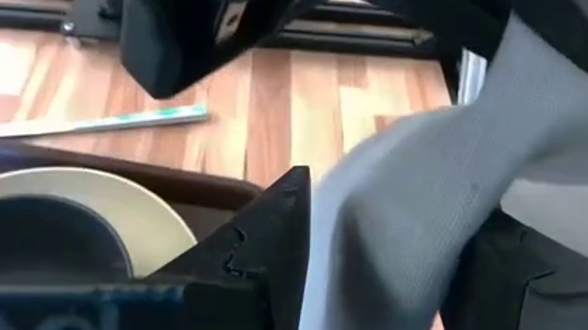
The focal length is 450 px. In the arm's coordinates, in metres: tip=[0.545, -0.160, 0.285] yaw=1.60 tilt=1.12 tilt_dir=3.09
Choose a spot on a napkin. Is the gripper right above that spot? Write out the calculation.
Napkin: pixel (402, 222)
Where the gripper would land: (370, 192)
Gap right in the image ≈ 0.001 m
Gap up in the image ≈ -0.018 m
Image right, in the arm's axes = (cos(yaw), sin(yaw)) = (cos(1.60), sin(1.60)) = (-0.029, 1.000)
Image up, in the arm's axes = (-sin(yaw), cos(yaw)) = (-1.000, -0.029)
Move = gap right * image right + gap up * image up = 0.001 * (-0.029, 1.000) + (-0.018) * (-1.000, -0.029) = (0.018, 0.002) m
Goal = tip + move = (0.545, -0.160) + (0.018, 0.002) = (0.563, -0.158) m
Distance to move = sqrt(0.018^2 + 0.002^2) = 0.018 m
Lined up (within 0.02 m)? 0.018 < 0.02, so yes
